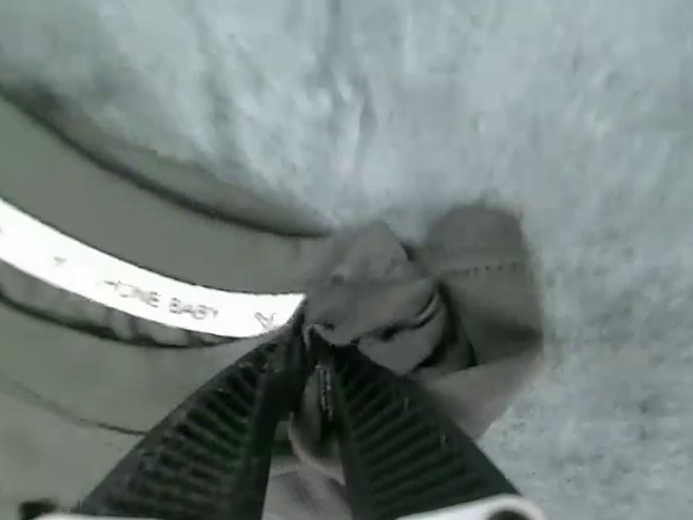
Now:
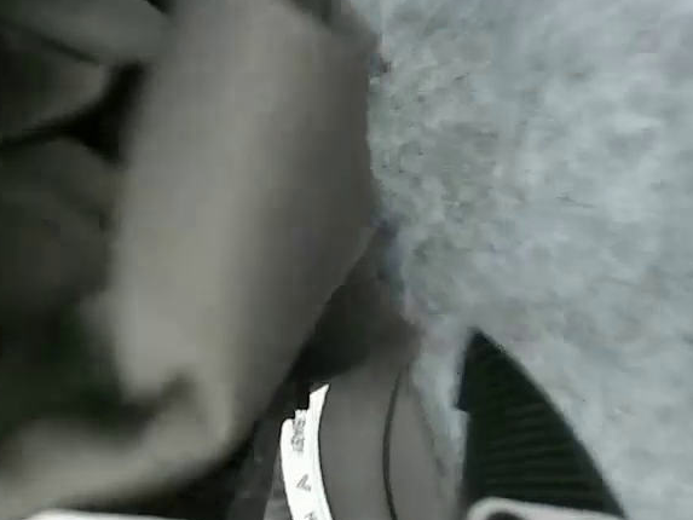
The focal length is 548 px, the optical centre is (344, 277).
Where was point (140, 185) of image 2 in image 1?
out of view
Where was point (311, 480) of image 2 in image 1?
out of view
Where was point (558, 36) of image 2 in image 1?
[216, 50]
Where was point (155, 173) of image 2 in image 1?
out of view
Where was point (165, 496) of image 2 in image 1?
on the gripper
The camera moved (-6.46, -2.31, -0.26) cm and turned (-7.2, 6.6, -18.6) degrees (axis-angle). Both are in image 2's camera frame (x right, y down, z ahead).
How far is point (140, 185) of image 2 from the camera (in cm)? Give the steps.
Same point in image 1: out of view, so can't triangulate
Depth by eye: about 11.1 cm
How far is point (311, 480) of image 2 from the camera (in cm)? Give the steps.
Same point in image 1: out of view, so can't triangulate
Depth by eye: about 15.9 cm
